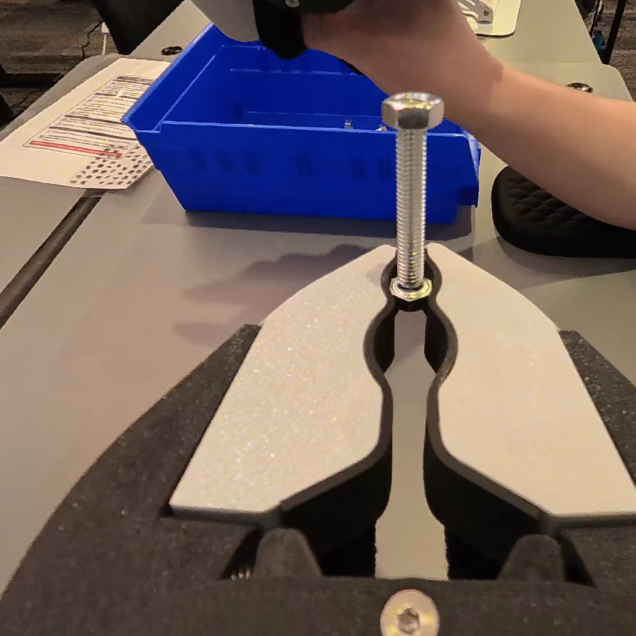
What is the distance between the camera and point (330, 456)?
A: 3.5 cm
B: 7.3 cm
B
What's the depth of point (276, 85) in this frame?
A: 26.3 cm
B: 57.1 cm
B
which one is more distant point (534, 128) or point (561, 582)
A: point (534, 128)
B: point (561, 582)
A
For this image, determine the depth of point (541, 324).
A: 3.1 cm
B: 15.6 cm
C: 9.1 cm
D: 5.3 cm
C
